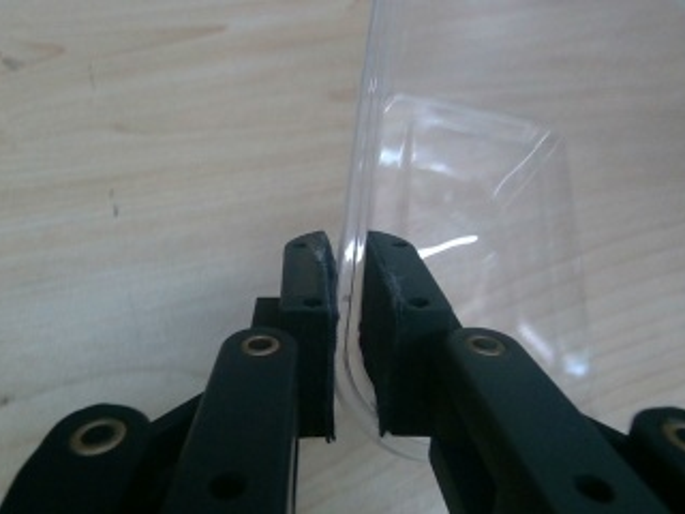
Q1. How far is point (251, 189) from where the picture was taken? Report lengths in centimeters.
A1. around 17.6 cm

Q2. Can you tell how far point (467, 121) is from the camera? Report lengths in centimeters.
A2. around 21.1 cm

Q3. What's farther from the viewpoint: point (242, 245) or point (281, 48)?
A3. point (281, 48)

